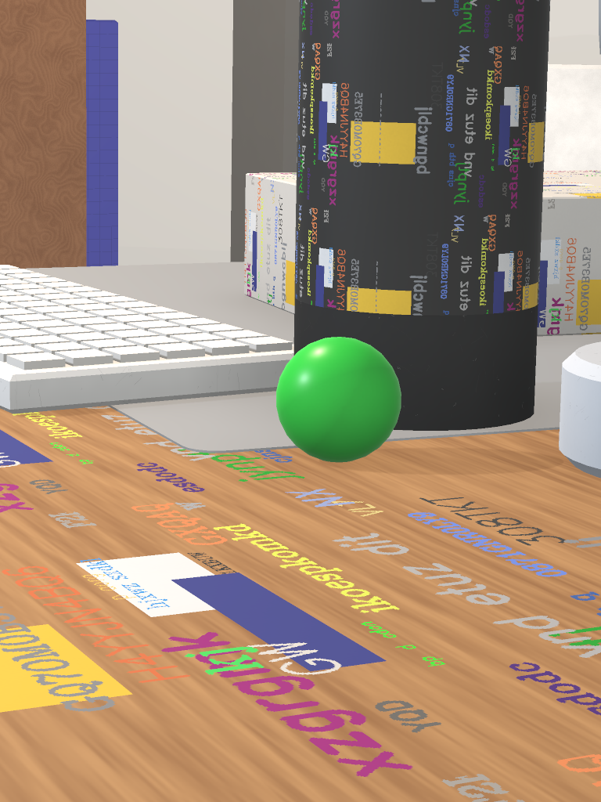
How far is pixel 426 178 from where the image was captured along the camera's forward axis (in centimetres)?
66.8

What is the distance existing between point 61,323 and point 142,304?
0.069 metres

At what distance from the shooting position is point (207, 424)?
689 millimetres

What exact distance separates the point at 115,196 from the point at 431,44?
2.850 metres

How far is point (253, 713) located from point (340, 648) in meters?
0.048

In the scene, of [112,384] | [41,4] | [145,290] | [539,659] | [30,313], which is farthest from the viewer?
[41,4]

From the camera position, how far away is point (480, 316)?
2.236 feet

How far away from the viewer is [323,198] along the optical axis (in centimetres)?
68.6

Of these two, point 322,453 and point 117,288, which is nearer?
point 322,453

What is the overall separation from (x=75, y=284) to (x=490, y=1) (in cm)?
32.3

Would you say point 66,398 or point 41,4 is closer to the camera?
point 66,398

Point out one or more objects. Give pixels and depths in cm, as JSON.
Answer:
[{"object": "ball", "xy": [338, 399], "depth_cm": 61.3}]

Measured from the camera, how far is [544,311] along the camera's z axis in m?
0.905

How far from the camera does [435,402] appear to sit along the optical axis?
2.239 ft

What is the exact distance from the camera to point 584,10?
4104 mm

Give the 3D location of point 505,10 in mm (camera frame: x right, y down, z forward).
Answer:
(68, -131, 666)

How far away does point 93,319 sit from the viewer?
0.817m

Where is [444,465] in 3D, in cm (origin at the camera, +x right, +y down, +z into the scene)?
(4.6, 2.1, 63.3)
